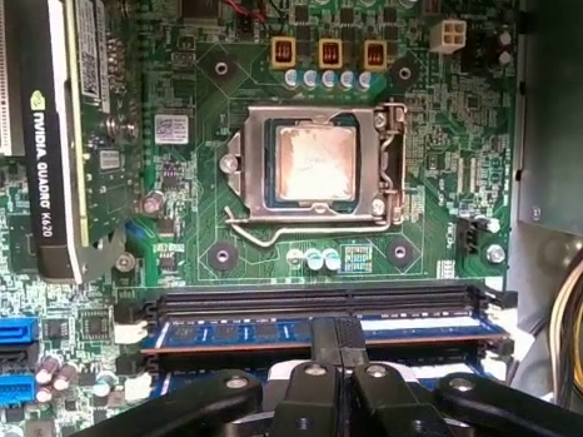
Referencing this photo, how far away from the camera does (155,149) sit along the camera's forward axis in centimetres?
19.6

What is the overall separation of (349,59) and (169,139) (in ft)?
0.260

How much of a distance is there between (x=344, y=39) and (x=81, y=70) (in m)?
0.110

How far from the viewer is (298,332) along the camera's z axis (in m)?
0.190

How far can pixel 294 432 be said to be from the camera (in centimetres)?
9.0

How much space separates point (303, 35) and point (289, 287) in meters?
0.102

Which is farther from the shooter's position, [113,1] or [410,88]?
[410,88]

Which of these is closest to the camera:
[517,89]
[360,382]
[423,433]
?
[423,433]

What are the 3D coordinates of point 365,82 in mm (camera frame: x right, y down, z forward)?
(30, -54, 194)

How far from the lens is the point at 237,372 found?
11.9 cm

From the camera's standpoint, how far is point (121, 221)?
160 mm

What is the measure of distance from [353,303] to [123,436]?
128 mm

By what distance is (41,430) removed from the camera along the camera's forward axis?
202 mm

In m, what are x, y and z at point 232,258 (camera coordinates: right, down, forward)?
(-0.024, 0.016, 0.204)

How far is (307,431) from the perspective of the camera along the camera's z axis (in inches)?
3.55

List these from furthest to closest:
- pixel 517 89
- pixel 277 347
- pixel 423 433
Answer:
1. pixel 517 89
2. pixel 277 347
3. pixel 423 433

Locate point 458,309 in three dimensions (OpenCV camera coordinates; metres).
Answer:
(0.071, 0.039, 0.212)

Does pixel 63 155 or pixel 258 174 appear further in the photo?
pixel 258 174

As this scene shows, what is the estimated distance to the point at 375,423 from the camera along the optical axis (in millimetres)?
99

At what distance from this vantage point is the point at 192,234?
0.201 m

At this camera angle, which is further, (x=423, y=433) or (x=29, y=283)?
(x=29, y=283)

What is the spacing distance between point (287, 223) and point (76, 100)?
0.333 feet

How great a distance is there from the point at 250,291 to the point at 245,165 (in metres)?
0.051
